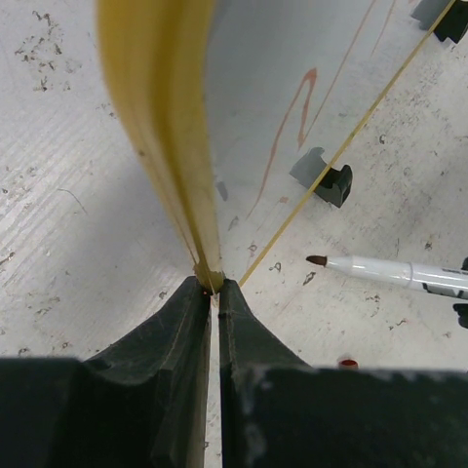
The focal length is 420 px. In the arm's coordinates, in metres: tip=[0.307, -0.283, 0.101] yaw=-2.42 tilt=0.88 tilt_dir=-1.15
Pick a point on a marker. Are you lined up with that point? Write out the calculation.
Marker: pixel (466, 285)
Where the gripper would land if lowered vertically: (165, 261)
Gap right in the picture ~ 0.079 m
Gap up in the picture ~ 0.002 m
Picture right, in the arm's axes = (cos(yaw), sin(yaw)) = (cos(-2.42), sin(-2.42)) = (-0.751, -0.661)
Picture up, in the arm's axes = (-sin(yaw), cos(yaw)) = (0.661, -0.751)
Move = gap right * picture right + gap up * picture up = 0.079 * (-0.751, -0.661) + 0.002 * (0.661, -0.751) = (-0.058, -0.054) m
Target = tip + move = (0.307, -0.283) + (-0.058, -0.054) = (0.249, -0.337) m
Length of the move = sqrt((-0.058)**2 + (-0.054)**2) = 0.079 m
Lined up (within 0.02 m)? 0.079 >= 0.02, so no
